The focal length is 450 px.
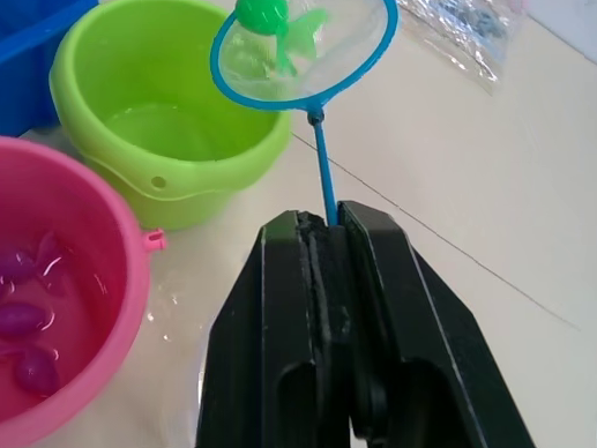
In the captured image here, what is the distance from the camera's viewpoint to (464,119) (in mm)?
435

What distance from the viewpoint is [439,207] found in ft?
1.216

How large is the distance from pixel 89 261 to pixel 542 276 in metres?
0.349

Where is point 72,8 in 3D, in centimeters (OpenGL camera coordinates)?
(-11.5, 10.9, -22.0)

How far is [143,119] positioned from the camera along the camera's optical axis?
281 millimetres

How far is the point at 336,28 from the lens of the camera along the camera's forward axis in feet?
0.578

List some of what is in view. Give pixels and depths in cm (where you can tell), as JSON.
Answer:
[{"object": "green fish", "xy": [263, 10], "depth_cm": 17.8}, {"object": "net", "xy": [306, 39]}]

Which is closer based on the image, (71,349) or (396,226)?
(396,226)

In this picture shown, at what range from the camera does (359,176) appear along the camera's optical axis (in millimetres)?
351

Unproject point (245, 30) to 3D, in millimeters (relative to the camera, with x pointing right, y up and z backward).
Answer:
(-23, 82, -187)

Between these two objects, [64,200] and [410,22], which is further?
[410,22]

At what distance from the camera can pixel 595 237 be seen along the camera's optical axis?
438mm

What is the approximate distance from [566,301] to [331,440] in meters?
0.385

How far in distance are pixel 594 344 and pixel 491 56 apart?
1.009 ft

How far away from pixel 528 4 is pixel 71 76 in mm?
590

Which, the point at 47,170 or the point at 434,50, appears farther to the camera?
the point at 434,50

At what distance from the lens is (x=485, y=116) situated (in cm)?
45.0

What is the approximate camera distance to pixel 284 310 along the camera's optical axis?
2.43 inches
